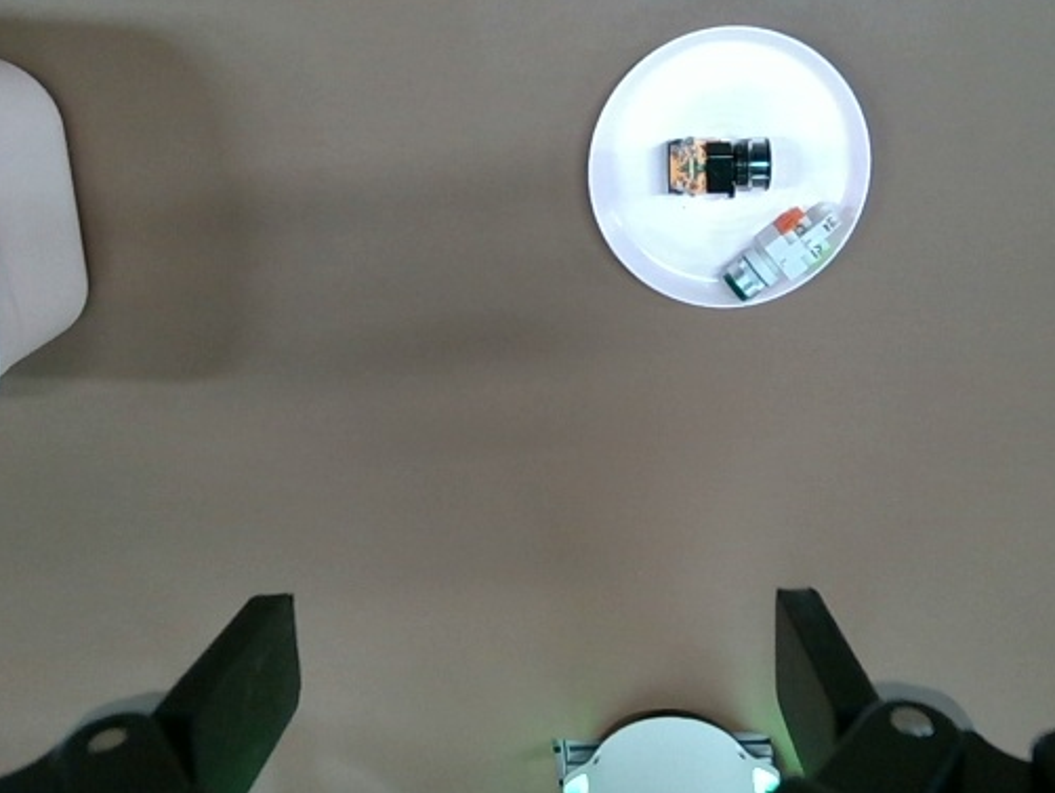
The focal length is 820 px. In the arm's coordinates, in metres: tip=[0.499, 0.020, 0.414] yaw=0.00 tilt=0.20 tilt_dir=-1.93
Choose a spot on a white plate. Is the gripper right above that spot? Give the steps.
White plate: at (721, 80)
Where the gripper would land: (608, 221)
Error right in the picture ≈ 0.074 m
Error up in the picture ≈ 0.091 m
Picture right, in the arm's axes = (cos(yaw), sin(yaw)) = (cos(0.00), sin(0.00)) = (1.000, 0.000)
Picture up, in the arm's axes = (-sin(yaw), cos(yaw)) = (0.000, 1.000)
Move = error right · picture right + error up · picture up = 0.074 · (1.000, 0.000) + 0.091 · (0.000, 1.000) = (0.074, 0.091) m
New position = tip + move = (0.499, 0.020) + (0.074, 0.091) = (0.573, 0.111) m
Distance to move = √(0.074² + 0.091²) = 0.117 m
Lined up (within 0.02 m)? 0.117 ≥ 0.02, so no
